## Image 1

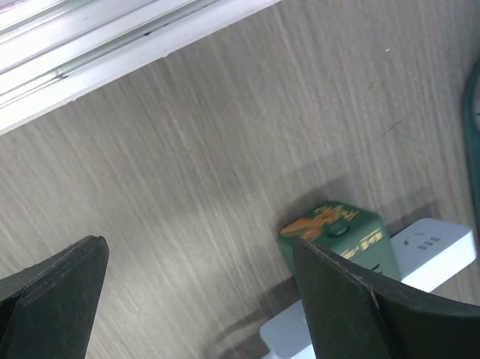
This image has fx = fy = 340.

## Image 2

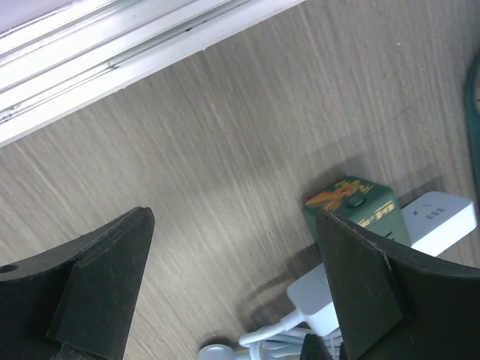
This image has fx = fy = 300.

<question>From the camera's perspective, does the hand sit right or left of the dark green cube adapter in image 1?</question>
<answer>left</answer>
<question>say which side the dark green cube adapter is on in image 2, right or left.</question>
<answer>right</answer>
